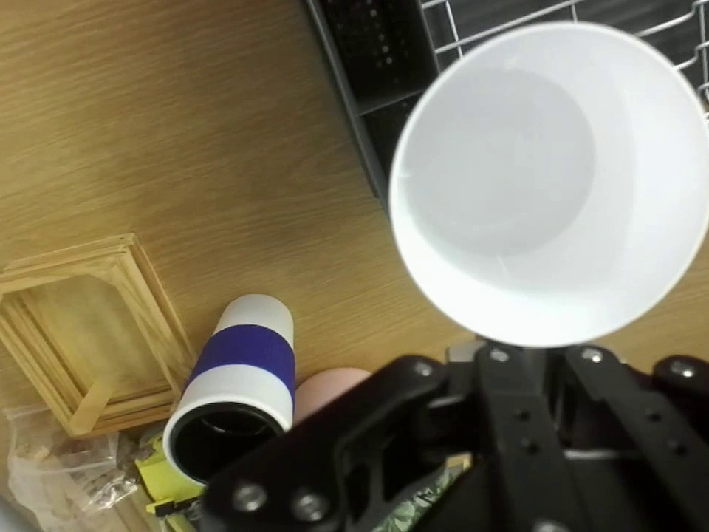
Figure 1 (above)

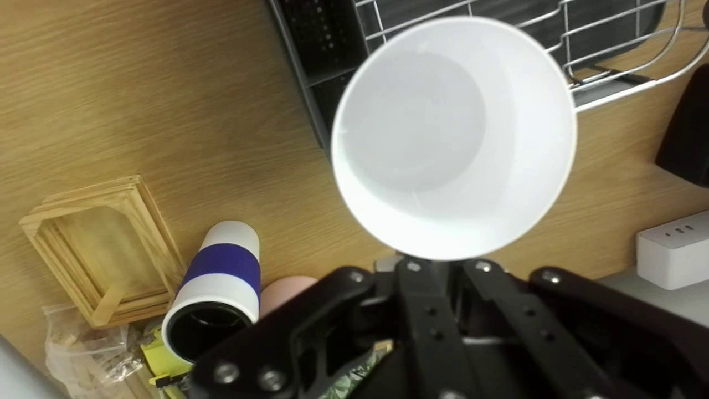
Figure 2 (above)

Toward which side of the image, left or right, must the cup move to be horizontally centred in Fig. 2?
Right
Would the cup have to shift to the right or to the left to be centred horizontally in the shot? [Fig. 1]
Right
